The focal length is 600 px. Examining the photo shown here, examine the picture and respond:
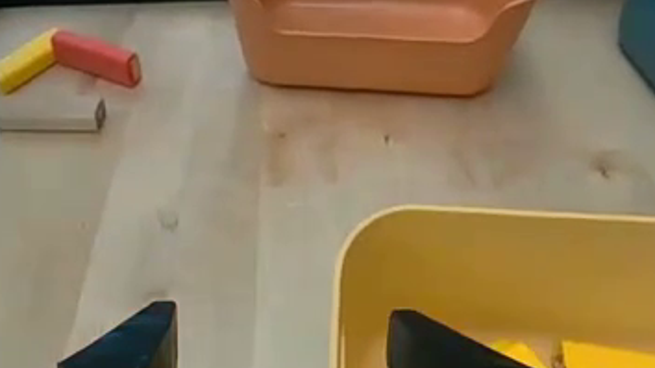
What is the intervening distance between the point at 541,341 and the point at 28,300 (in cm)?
26.2

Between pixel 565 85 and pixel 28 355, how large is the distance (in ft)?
1.304

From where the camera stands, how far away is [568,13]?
21.05 inches

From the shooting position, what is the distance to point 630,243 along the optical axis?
260 millimetres

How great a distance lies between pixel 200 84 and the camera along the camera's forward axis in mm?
449

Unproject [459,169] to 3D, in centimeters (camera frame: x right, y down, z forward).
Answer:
(8.1, -0.8, 39.3)

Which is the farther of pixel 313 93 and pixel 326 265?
pixel 313 93

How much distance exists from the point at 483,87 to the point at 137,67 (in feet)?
0.815

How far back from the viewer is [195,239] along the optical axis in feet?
1.116

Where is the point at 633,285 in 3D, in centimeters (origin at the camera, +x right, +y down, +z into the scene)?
(12.9, 4.4, 27.3)

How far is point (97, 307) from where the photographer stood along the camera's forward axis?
0.991ft

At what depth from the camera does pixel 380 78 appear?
0.431 m

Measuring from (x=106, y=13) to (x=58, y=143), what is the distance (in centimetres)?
17.4

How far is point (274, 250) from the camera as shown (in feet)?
1.107

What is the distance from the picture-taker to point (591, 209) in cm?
37.3

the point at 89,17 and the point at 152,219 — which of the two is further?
the point at 89,17

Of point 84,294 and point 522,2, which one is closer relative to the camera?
point 84,294

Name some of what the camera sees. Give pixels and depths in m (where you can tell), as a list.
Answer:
- orange tray (378,30)
- yellow tray (359,263): 0.249 m
